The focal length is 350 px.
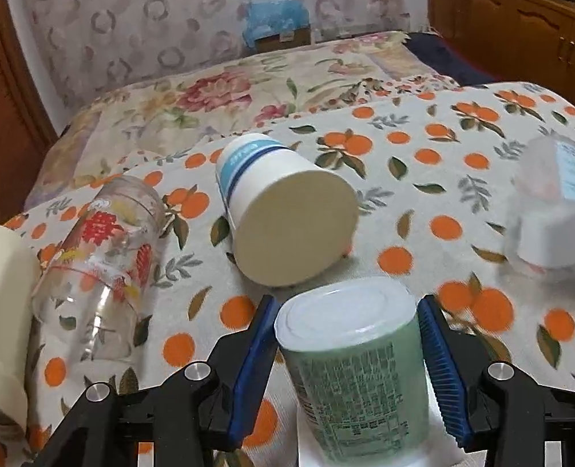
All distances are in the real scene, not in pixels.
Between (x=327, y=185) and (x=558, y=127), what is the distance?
266 mm

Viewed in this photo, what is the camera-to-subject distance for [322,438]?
100mm

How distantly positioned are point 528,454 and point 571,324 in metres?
0.15

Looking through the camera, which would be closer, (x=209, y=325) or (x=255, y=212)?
(x=255, y=212)

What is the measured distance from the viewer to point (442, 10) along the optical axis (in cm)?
165.7

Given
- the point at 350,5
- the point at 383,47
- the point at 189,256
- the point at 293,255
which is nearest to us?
the point at 293,255

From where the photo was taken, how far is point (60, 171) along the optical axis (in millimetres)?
822

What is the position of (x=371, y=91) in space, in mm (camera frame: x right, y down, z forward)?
(219, -387, 888)

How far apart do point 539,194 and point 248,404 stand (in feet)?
0.54

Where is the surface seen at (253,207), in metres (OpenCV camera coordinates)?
(-0.016, -0.012, 0.161)

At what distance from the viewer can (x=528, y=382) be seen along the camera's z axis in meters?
0.06

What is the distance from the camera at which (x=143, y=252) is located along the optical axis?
20.1 centimetres

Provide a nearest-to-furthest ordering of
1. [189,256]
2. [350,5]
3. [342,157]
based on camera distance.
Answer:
1. [189,256]
2. [342,157]
3. [350,5]

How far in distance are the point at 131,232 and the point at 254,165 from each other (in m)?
0.08

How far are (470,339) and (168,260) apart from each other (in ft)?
0.65

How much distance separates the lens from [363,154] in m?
0.27

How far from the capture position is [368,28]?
1.80m

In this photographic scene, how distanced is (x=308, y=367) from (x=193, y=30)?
2064mm

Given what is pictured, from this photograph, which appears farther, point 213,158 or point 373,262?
point 213,158

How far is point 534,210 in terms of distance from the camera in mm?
147

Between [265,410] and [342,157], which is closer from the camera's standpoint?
[265,410]

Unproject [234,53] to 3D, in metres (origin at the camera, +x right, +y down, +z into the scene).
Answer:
(-0.345, -1.028, 1.845)

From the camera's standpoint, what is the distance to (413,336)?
0.10 metres
